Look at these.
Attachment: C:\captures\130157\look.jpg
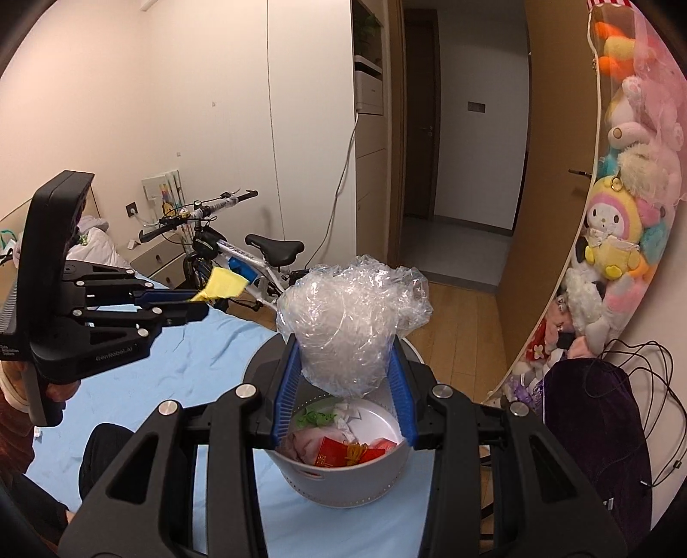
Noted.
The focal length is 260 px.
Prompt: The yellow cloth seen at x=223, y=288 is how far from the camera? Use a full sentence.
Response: The distance from the camera to the yellow cloth seen at x=223, y=288 is 0.195 m.

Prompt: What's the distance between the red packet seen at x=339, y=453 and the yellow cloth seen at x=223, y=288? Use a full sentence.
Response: Going straight from the red packet seen at x=339, y=453 to the yellow cloth seen at x=223, y=288 covers 0.378 m.

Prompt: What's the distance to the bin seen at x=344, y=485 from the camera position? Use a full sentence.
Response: From where the picture was taken, the bin seen at x=344, y=485 is about 0.229 m away.

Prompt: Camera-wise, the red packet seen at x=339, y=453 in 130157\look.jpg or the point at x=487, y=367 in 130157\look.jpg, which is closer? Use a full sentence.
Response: Looking at the red packet seen at x=339, y=453 in 130157\look.jpg and the point at x=487, y=367 in 130157\look.jpg, the camera sits closer to the red packet seen at x=339, y=453 in 130157\look.jpg.

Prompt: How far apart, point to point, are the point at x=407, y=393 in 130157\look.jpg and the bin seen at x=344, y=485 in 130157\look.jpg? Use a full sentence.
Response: From the point at x=407, y=393 in 130157\look.jpg to the bin seen at x=344, y=485 in 130157\look.jpg it is 0.248 m.

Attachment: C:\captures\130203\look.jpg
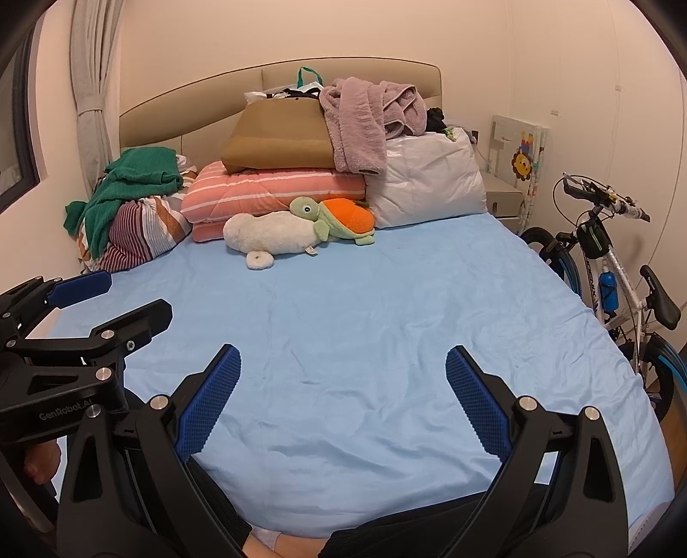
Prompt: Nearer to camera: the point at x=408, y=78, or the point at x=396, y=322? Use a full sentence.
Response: Of the two, the point at x=408, y=78 and the point at x=396, y=322, the one nearest the camera is the point at x=396, y=322.

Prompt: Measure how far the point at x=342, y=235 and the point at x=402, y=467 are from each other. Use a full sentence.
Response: The estimated distance from the point at x=402, y=467 to the point at x=342, y=235 is 0.610 m.

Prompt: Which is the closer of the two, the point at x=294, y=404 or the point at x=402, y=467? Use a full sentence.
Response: Looking at the point at x=294, y=404 and the point at x=402, y=467, what sits nearer the lens is the point at x=402, y=467.

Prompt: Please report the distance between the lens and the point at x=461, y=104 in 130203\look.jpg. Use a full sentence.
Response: Measured from the camera, the point at x=461, y=104 in 130203\look.jpg is 1.192 m away.

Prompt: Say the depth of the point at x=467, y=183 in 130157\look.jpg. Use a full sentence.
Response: The point at x=467, y=183 in 130157\look.jpg lies at roughly 2.404 m from the camera.

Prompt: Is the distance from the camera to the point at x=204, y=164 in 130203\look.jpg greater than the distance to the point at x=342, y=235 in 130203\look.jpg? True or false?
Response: true

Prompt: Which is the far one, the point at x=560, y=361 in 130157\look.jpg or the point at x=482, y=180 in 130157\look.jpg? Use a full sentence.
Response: Between the point at x=560, y=361 in 130157\look.jpg and the point at x=482, y=180 in 130157\look.jpg, the greater distance from the camera belongs to the point at x=482, y=180 in 130157\look.jpg.

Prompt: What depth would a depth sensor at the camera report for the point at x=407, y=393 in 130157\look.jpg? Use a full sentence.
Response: The point at x=407, y=393 in 130157\look.jpg has a depth from the camera of 0.080 m.

